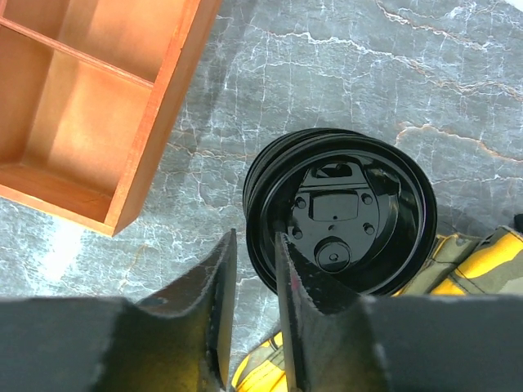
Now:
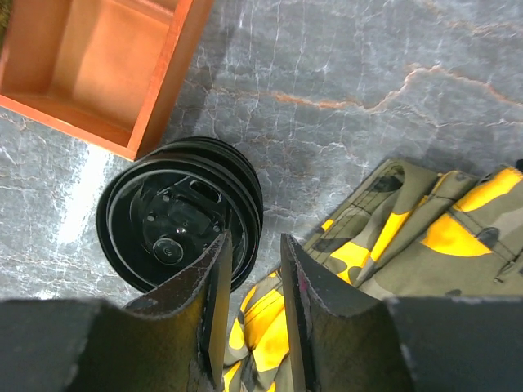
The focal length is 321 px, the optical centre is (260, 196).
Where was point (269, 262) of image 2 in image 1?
[261, 329]
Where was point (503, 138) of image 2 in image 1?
[499, 193]
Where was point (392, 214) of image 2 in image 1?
hidden
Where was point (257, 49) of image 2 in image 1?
[242, 111]
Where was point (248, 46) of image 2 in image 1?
[233, 108]
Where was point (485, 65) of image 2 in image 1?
[475, 122]
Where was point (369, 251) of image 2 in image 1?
hidden
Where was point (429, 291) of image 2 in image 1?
hidden
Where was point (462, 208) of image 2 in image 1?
[466, 274]
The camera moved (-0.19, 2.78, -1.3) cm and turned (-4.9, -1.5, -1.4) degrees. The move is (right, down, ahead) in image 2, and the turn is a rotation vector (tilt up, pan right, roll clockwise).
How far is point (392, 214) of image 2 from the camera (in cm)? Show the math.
In image 1: hidden, so can't triangulate
Estimated depth ≈ 23.6 cm
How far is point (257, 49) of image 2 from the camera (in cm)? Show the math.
In image 1: (242, 111)
Lens distortion: small
Without the rotation = (242, 111) rotated by (4.9, 1.5, 1.4) degrees = (253, 81)
Disparity in y = 81 − 49 = 32 px
Pixels from centre = 81 − 196 = -115 px
Depth = (focal length × move down − pixels from centre × move ahead) ÷ disparity = (321 × 2.78 − (-115) × (-1.3)) ÷ 32 = (892.38 − 149.5) ÷ 32 = 742.88 ÷ 32 = 23.2 cm
